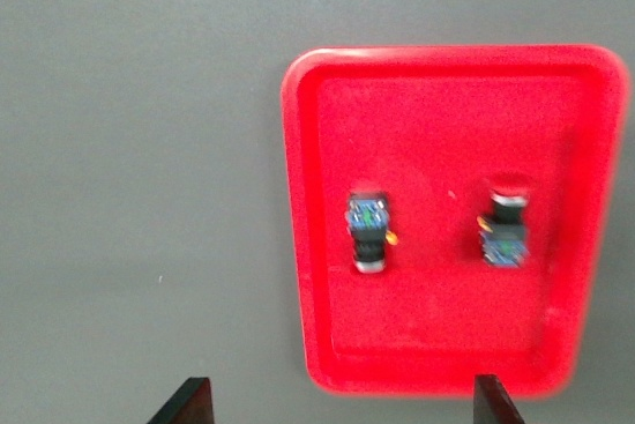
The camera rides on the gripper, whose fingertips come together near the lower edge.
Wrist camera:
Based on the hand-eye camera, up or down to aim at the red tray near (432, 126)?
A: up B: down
A
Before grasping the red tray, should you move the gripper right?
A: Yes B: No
A
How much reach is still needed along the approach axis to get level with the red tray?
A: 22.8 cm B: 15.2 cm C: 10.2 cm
A
